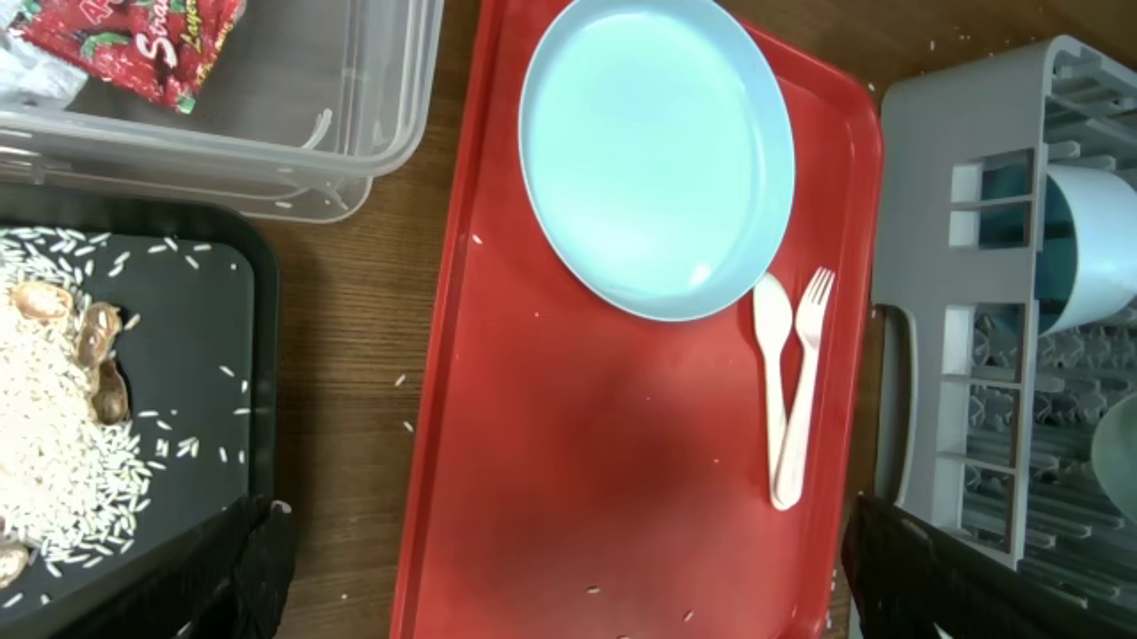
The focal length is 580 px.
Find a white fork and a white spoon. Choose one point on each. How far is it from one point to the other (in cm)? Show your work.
White fork: at (814, 300), depth: about 38.8 cm
White spoon: at (771, 300), depth: about 36.9 cm
Gap across the image: about 3.6 cm
Depth gap = 38.8 - 36.9 = 1.9 cm
Distance = sqrt(gap across the image^2 + depth gap^2) = sqrt(3.6^2 + 1.9^2) = 4.1 cm
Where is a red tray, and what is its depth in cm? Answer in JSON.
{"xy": [590, 480], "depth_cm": 32.1}
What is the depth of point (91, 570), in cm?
21.9
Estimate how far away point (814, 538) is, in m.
0.398
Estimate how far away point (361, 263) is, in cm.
26.5
